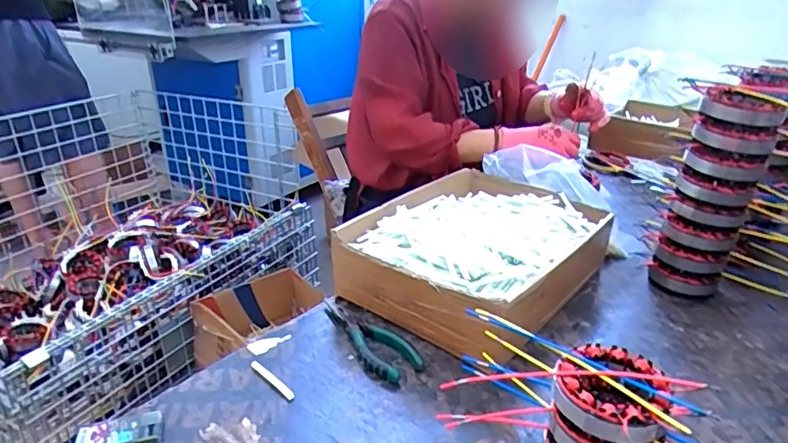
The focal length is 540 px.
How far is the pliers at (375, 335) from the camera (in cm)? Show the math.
Edges: (324, 308), (424, 369)
Real size across the view ≈ 13.2 cm
Apparent size = √((424 − 324)² + (369 − 308)²) = 117 px
Distance = focal length × real size / apparent size = 540 × 13.2 / 117 = 60.9 cm
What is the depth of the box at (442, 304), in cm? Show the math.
Edges: (331, 260), (604, 260)
Real size across the view ≈ 35.4 cm
Apparent size = 604 − 331 = 273 px
Distance = focal length × real size / apparent size = 540 × 35.4 / 273 = 70.0 cm
